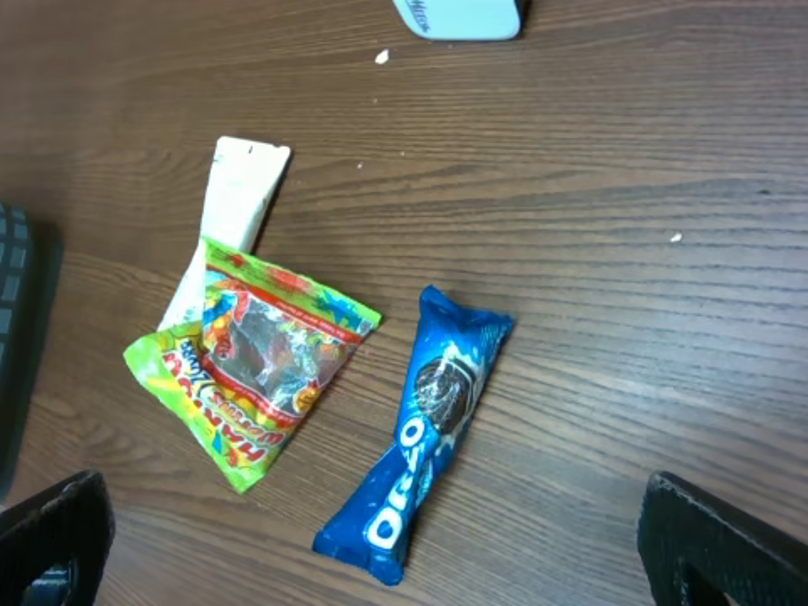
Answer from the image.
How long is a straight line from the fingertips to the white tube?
421 mm.
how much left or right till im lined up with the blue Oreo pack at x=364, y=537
Left: 6 mm.
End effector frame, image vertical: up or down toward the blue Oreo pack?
Down.
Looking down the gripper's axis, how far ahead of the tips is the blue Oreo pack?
168 mm.
